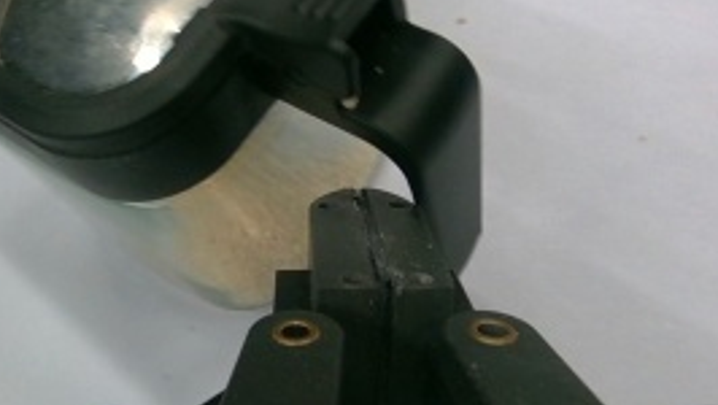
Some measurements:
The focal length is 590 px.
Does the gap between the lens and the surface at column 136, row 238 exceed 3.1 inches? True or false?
true
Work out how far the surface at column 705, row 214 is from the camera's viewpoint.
~5.8 inches
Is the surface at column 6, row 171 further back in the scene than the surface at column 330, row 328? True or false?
true
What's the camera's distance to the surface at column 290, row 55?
~3.3 inches
